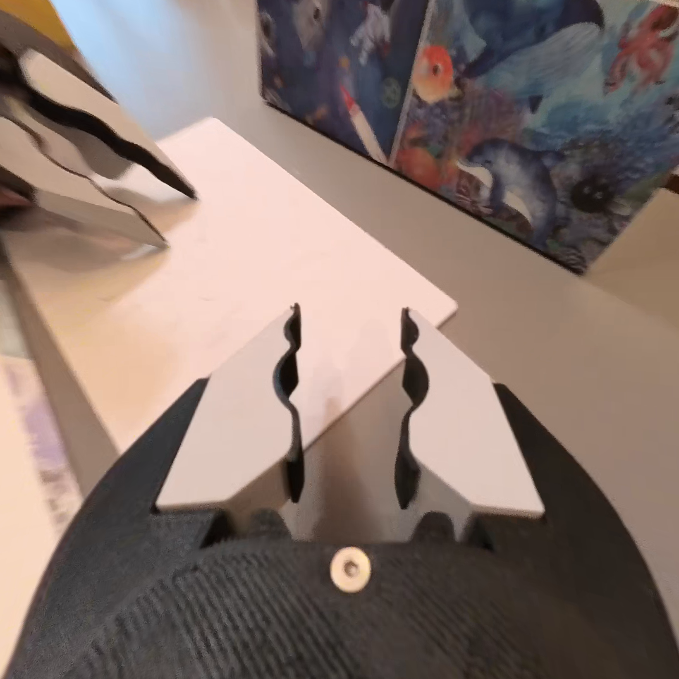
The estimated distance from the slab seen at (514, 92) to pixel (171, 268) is 8.9 inches.
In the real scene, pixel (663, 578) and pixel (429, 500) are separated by 5.6 inches, point to point.
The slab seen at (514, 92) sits 6.9 inches from the camera.
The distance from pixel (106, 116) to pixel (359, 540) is 11.0 inches.
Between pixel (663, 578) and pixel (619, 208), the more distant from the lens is pixel (619, 208).
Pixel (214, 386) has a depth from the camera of 3.6 inches.
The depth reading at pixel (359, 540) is 5.7 inches.
